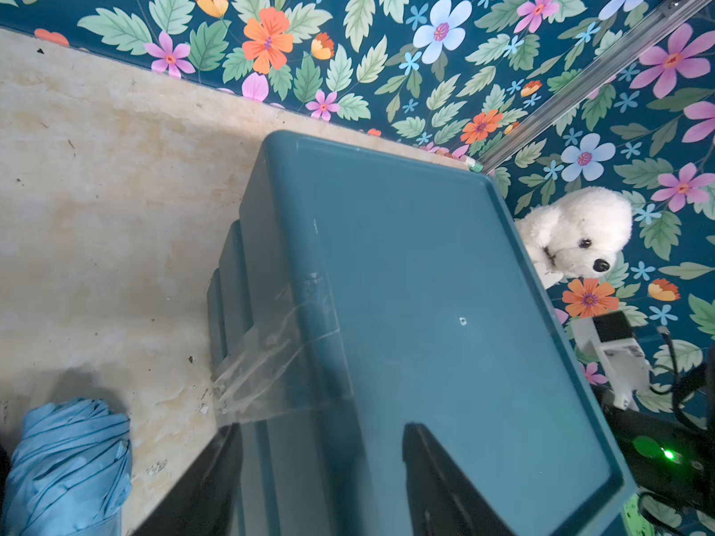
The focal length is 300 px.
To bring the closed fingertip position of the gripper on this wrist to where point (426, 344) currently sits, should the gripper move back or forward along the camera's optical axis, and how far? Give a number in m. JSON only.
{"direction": "forward", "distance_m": 0.049}

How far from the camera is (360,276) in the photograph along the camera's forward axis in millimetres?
136

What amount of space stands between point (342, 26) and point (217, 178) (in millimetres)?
278

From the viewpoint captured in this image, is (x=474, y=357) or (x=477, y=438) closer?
(x=477, y=438)

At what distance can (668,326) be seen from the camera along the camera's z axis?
1.875ft

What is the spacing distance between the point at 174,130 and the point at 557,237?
22.48 inches

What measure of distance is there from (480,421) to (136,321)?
11.52 inches

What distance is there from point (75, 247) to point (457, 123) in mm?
688

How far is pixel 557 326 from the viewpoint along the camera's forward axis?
0.210 meters

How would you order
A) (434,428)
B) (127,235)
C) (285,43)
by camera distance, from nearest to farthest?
(434,428) → (127,235) → (285,43)

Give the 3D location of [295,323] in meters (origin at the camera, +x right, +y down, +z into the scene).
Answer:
(-0.024, 0.020, 0.112)

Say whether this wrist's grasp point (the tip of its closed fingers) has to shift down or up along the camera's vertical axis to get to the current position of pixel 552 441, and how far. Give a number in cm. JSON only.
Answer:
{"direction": "down", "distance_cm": 3.4}

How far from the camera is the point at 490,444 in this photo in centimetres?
13.9

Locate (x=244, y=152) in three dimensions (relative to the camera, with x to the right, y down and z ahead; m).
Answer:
(-0.165, -0.156, 0.417)

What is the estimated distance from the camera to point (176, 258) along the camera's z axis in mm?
306

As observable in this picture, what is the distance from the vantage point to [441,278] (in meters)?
0.168

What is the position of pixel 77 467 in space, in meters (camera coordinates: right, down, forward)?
(-0.183, 0.122, 0.176)

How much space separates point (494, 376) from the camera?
0.526 feet

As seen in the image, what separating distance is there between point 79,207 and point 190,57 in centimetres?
26.0

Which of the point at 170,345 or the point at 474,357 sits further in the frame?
the point at 170,345

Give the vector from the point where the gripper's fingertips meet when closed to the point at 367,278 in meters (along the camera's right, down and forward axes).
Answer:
(0.013, -0.047, 0.044)

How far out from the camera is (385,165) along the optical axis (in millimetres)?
178

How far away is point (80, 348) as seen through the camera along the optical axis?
0.234 meters

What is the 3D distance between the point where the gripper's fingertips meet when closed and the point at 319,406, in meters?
0.010

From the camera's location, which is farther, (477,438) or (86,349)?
(86,349)

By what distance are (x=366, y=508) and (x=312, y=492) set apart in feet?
0.059

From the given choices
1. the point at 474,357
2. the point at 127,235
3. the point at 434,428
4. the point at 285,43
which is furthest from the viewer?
the point at 285,43
